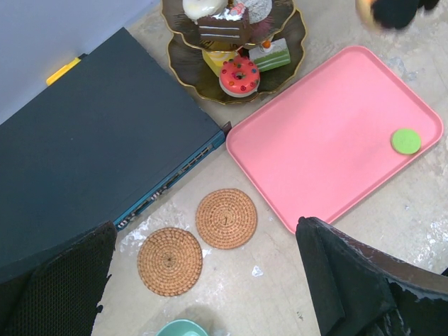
Can I get the width of the pink tray at x=311, y=150? (Unit: meters) Roughly is fine.
0.30 meters
Would you say the red donut at x=240, y=72 is wider than 0.049 meters? True or false?
True
distance camera the pink tray at x=311, y=150
(Unit: meters) Roughly is fine.
0.51 meters
Let me know the depth of the red donut at x=240, y=72. (Unit: meters) Roughly is fine.
0.50 meters
